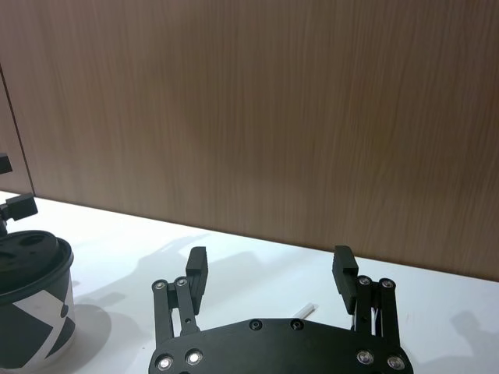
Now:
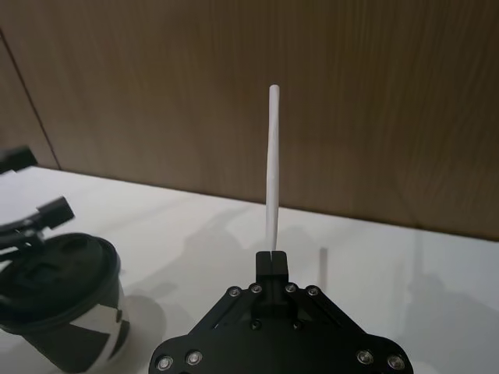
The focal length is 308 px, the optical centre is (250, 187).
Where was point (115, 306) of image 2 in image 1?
[62, 299]
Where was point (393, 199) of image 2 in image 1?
[335, 228]
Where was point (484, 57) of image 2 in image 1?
[393, 106]
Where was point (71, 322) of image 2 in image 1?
[14, 303]
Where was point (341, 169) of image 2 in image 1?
[290, 199]
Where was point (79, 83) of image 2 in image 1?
[63, 116]
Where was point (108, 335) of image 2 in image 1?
[51, 328]
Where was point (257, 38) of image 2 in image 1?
[218, 84]
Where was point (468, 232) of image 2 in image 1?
[402, 260]
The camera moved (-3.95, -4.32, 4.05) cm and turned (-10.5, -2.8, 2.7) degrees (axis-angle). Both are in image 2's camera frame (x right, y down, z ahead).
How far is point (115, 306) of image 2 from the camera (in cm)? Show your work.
In image 1: (62, 299)
Lens distortion: small
Corrected for the turn = (62, 299) rotated by (10.5, 2.8, -2.7) degrees = (94, 244)
Disparity in y = 244 - 306 = -62 px
Pixels from centre = 244 - 187 = 57 px
Depth = (focal length · move down - pixels from centre · move ahead) / disparity = (308 · (-4.32) - 57 · 4.05) / (-62) = (-1330.56 - 230.85) / (-62) = -1561.41 / (-62) = 25.2 cm
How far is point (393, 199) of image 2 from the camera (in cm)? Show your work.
In image 1: (335, 228)
Lens distortion: small
Corrected for the turn = (335, 228) rotated by (10.5, 2.8, -2.7) degrees = (351, 167)
Disparity in x = 351 - 393 = -42 px
Pixels from centre = 351 - 250 = 101 px
Depth = (focal length · move right - pixels from centre · move ahead) / disparity = (308 · (-3.95) - 101 · 4.05) / (-42) = (-1216.6 - 409.05) / (-42) = -1625.65 / (-42) = 38.7 cm
